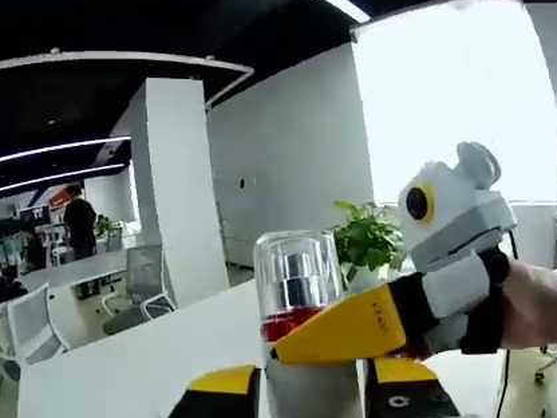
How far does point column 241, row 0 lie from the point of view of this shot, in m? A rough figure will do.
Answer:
2.04 m
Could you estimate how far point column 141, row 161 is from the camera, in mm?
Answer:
2859 mm
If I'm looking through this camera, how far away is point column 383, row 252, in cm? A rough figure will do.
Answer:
98 cm
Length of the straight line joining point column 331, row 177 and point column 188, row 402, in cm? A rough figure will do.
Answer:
285 cm
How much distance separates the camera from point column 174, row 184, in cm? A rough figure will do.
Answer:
286 cm
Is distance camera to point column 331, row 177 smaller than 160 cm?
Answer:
no
